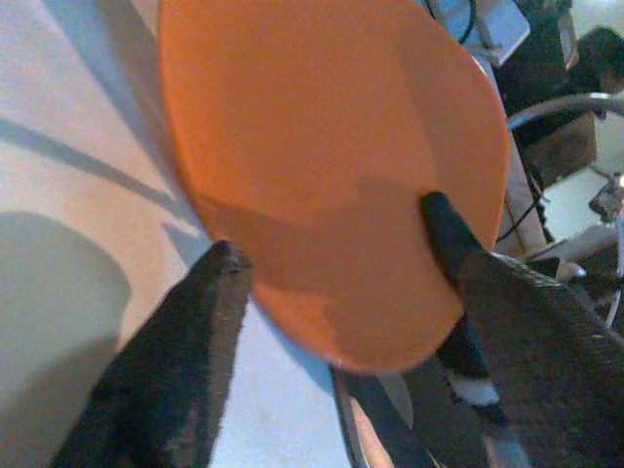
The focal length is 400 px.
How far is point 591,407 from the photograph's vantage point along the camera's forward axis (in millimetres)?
60

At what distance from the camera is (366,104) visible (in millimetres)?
211

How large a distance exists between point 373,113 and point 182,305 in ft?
0.567

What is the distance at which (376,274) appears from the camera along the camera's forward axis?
187 millimetres

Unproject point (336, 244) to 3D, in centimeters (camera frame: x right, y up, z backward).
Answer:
(0.9, -0.3, -17.6)

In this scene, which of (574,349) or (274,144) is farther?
(274,144)

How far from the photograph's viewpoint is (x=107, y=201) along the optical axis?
0.368 feet

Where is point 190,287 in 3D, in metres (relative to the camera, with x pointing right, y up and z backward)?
(-0.025, -0.010, -0.077)

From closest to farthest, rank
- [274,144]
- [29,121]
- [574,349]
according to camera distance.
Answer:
1. [574,349]
2. [29,121]
3. [274,144]

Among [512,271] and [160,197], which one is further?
[160,197]

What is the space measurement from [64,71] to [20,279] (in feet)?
0.238

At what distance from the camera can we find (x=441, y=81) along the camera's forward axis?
25.2 cm

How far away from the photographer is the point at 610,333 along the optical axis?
6.6cm

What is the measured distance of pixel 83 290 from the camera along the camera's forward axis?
0.312 feet

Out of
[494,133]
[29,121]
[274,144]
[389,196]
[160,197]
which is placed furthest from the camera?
[494,133]

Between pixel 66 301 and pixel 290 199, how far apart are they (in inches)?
3.60

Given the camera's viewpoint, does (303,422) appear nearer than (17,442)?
No

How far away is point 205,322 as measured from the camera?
7.0 centimetres

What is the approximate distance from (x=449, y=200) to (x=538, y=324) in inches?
6.58

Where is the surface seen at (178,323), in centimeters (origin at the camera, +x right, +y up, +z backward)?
(-2.4, -1.5, -6.7)

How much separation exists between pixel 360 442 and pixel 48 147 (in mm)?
169

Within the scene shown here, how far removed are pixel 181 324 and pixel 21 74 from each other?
3.63 inches

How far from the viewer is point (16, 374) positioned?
7.6cm
